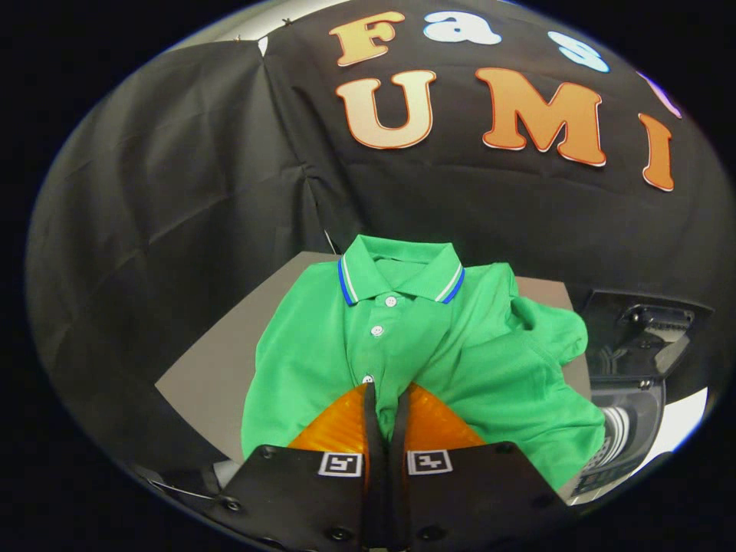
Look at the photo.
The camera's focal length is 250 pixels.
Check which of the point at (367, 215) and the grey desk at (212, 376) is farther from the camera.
the point at (367, 215)

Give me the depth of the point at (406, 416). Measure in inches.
3.8 in

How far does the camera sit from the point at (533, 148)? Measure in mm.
500 mm

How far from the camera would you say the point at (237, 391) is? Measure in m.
0.187 m

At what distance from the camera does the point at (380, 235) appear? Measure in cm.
97.4 cm

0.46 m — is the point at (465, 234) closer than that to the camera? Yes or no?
no

